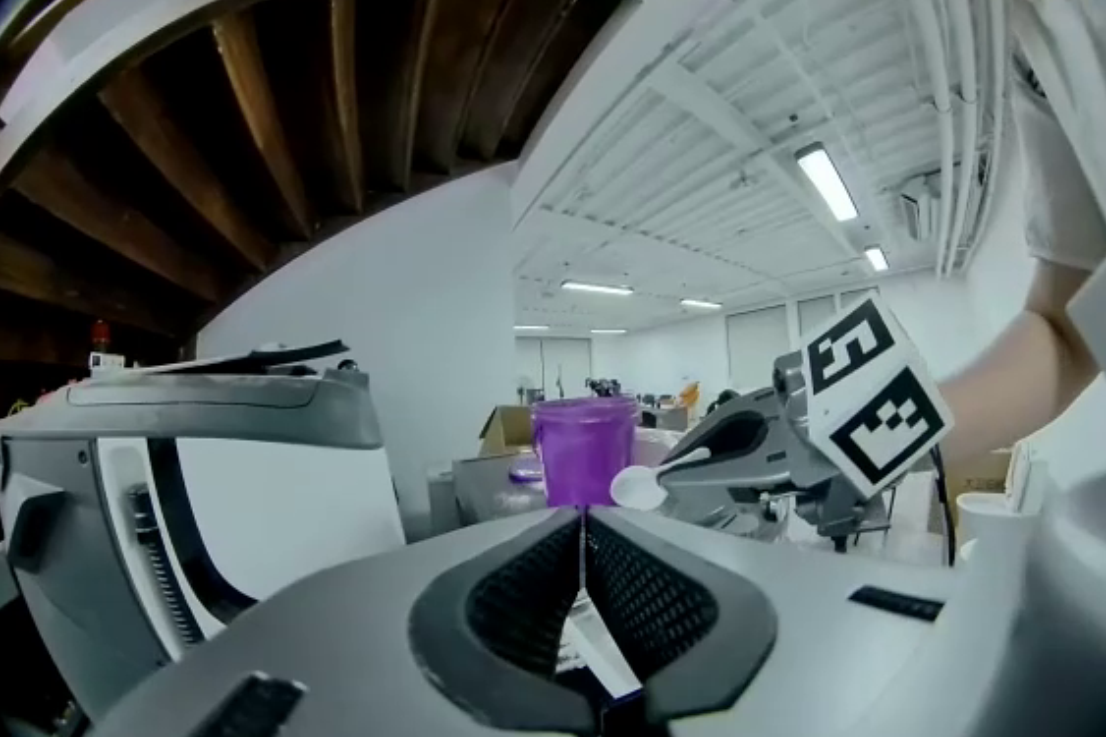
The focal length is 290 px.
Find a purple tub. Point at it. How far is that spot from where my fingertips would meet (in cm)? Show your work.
Where the fingertips would meet: pixel (597, 496), depth ≈ 11.0 cm
Purple tub: pixel (584, 449), depth ≈ 37.4 cm
Forward = object depth − fingertip depth = 37.4 − 11.0 = 26.4 cm
Right of the fingertips ≈ 0.2 cm
Down from the fingertips ≈ 6.1 cm
Total distance = √(forward² + right² + down²) = √(26.4² + 0.2² + 6.1²) = 27.1 cm
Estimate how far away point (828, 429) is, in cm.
11.6
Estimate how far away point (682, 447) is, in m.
0.23
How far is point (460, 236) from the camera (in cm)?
162.6
